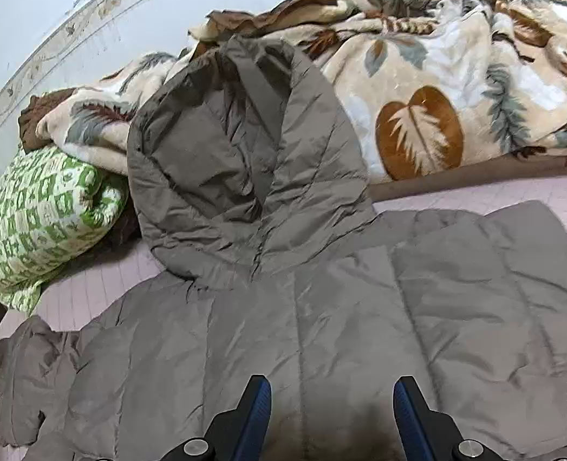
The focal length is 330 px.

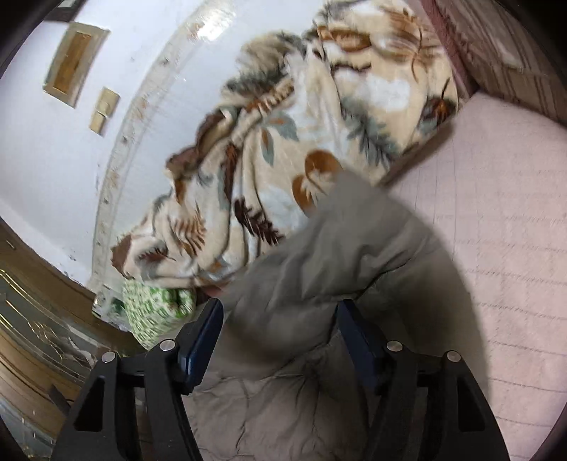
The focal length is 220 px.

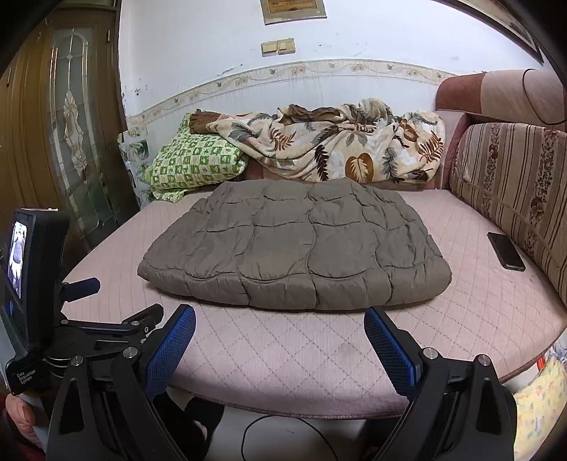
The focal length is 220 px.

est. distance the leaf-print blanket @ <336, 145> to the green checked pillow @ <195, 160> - 56.1 centimetres
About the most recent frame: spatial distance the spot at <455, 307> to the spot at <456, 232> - 27.9 centimetres
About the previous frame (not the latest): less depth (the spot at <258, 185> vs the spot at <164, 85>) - The spot at <258, 185>
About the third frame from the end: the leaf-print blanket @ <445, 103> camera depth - 35.4 centimetres
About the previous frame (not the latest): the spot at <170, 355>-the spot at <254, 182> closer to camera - The spot at <170, 355>
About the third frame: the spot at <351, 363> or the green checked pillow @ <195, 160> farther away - The green checked pillow @ <195, 160>
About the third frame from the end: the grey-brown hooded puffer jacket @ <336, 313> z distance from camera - 20.1 centimetres
